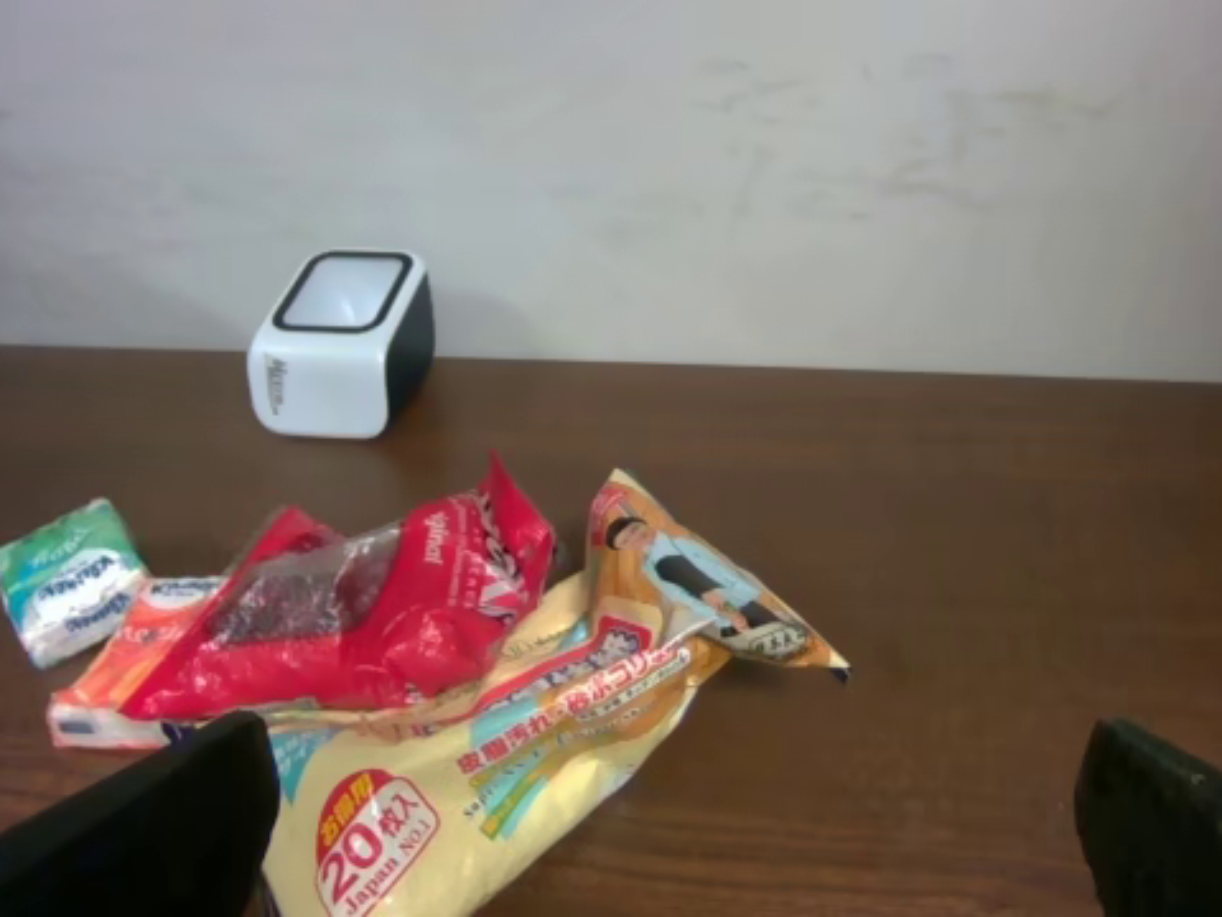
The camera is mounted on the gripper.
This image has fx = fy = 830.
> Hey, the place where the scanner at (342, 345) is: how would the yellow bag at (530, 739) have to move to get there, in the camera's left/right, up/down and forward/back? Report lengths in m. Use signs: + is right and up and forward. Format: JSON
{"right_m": -0.156, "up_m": 0.154, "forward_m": 0.245}
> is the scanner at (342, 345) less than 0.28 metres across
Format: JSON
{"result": true}
